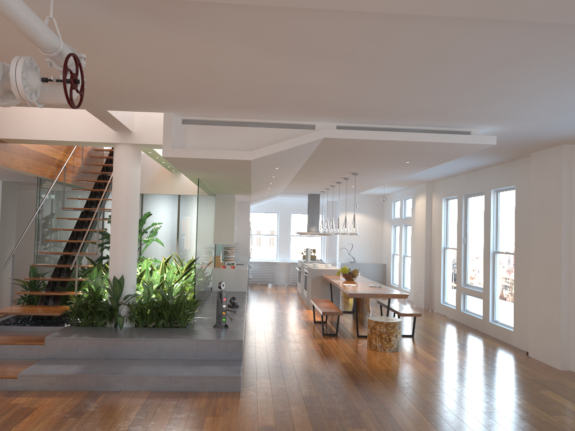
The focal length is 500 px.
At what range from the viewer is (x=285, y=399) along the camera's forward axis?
462cm

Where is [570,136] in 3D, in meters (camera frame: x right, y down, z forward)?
(3.16, -0.88, 5.55)

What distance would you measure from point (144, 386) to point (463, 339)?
4.95 m

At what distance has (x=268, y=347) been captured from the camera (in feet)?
22.0

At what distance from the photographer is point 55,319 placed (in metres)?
6.35

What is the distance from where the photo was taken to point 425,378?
5.44 meters

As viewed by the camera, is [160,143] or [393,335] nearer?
[160,143]

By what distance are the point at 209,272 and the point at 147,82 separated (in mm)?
5598

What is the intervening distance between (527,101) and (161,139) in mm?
4001

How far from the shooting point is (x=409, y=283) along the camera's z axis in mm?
12283

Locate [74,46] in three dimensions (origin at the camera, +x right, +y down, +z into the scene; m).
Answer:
(-1.36, -1.08, 3.18)

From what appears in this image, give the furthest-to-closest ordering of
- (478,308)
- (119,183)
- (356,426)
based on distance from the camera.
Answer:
(478,308)
(119,183)
(356,426)

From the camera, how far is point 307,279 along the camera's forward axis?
34.8 ft

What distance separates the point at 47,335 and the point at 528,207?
6.39m

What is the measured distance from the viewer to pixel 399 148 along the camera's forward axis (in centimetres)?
560

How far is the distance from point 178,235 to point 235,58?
24.3ft

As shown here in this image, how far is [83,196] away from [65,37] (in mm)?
6872

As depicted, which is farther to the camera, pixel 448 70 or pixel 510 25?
pixel 448 70

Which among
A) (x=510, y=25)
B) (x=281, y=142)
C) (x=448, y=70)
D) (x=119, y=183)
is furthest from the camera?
(x=119, y=183)

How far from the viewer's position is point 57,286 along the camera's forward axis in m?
6.78

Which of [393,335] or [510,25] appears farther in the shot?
[393,335]

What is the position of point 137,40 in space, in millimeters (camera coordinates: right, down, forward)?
(-920, -1075, 3051)

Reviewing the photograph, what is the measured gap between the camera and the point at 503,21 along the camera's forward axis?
2642 mm
